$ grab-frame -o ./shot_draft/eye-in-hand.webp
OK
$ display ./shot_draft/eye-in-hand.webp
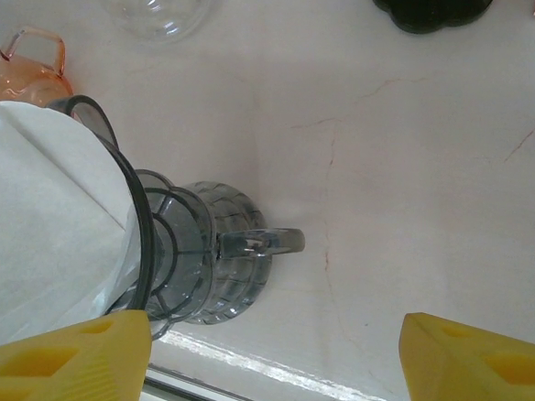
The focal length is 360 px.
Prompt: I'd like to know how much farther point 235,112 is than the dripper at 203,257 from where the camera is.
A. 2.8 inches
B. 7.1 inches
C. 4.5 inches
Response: C

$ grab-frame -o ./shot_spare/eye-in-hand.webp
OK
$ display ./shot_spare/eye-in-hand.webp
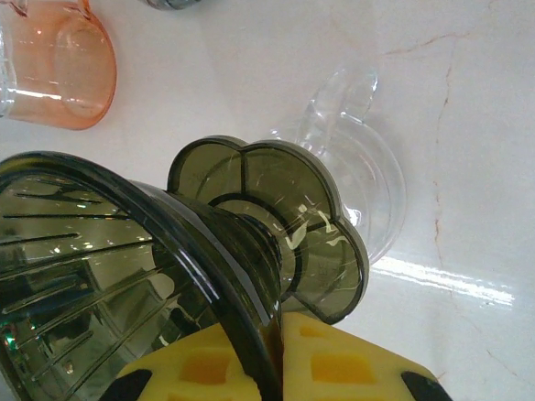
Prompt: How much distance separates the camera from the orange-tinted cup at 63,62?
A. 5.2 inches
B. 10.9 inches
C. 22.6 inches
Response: B

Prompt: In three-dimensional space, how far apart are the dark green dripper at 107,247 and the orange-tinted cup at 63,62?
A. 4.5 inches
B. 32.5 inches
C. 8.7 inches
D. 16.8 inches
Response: C

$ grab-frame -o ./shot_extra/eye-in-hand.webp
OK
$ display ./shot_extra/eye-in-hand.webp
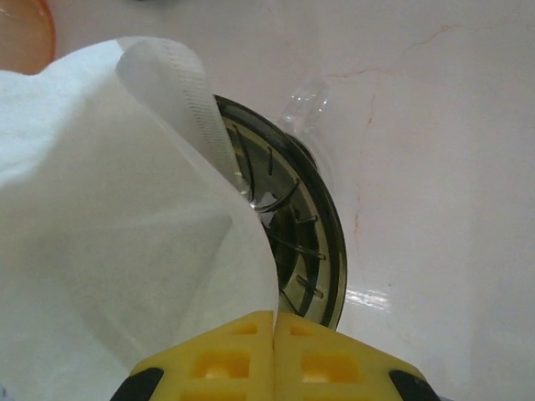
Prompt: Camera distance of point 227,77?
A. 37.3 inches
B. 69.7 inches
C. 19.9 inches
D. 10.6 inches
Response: D

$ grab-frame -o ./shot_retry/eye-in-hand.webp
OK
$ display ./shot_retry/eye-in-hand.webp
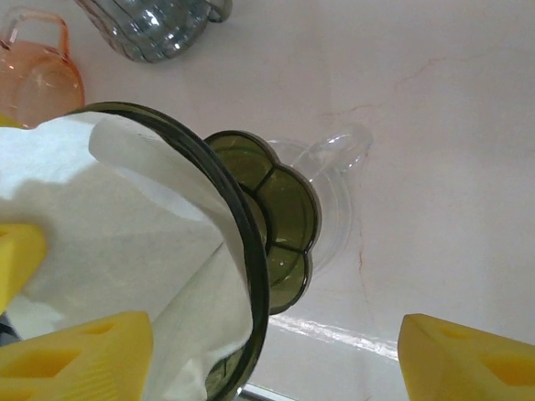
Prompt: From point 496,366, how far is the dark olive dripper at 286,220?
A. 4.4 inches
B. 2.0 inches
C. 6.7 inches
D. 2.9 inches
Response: A

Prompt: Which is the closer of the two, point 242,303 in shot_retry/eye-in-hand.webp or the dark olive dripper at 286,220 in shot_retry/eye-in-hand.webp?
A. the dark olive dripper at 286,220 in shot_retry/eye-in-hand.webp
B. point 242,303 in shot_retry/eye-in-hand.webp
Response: B

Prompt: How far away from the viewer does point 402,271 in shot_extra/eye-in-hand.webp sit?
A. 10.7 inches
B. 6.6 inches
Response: A

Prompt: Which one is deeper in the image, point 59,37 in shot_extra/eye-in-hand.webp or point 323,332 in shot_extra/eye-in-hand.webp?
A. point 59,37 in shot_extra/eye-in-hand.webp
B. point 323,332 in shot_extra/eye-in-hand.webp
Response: A

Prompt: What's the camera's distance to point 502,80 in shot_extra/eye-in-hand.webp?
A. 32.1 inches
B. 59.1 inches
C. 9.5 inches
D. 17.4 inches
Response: C

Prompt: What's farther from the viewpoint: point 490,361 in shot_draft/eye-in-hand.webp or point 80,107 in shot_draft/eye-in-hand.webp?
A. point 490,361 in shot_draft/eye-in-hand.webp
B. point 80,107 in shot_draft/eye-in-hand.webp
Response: B

